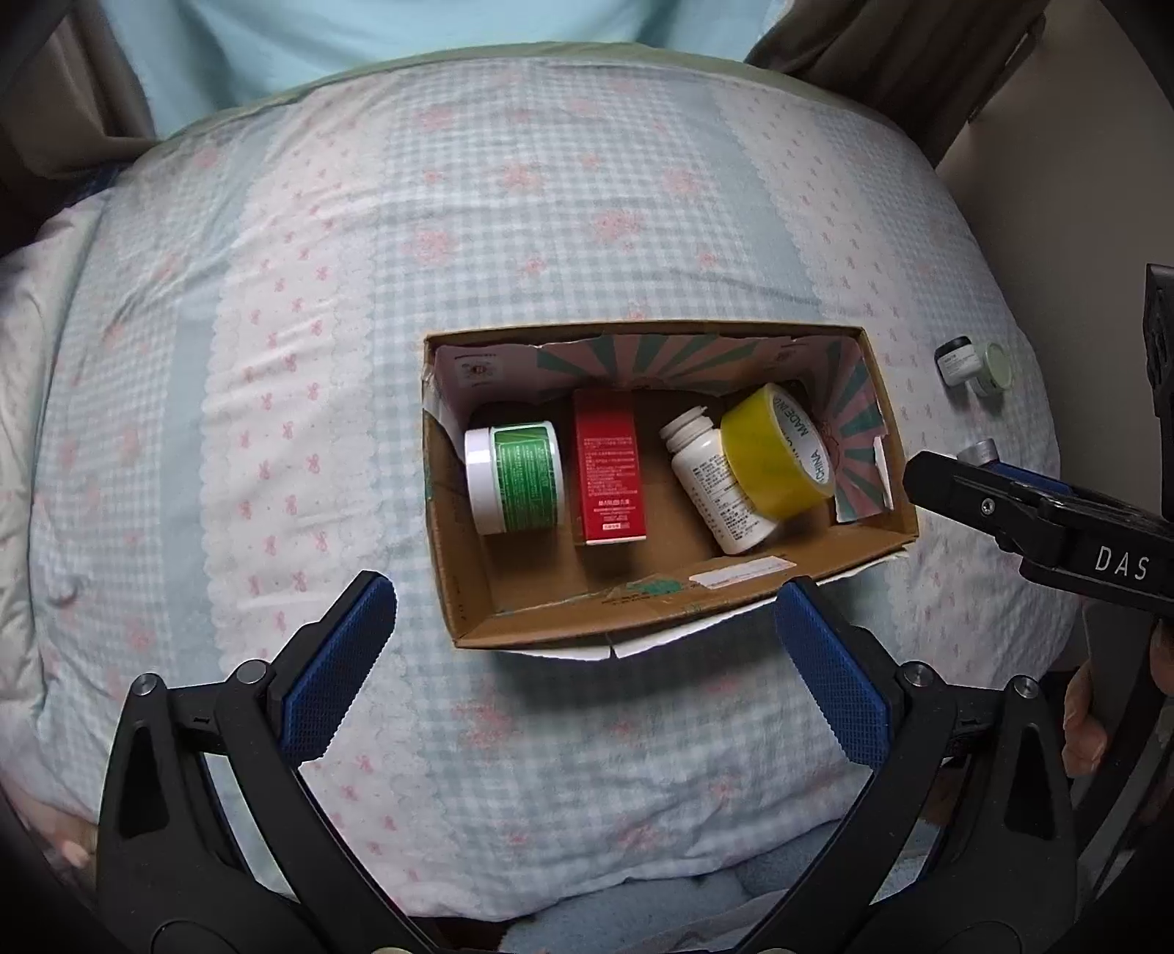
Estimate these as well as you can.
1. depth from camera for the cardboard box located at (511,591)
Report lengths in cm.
About 30.6 cm.
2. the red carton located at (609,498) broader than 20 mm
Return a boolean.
True
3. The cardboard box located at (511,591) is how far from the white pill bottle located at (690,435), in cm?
About 16.8 cm.
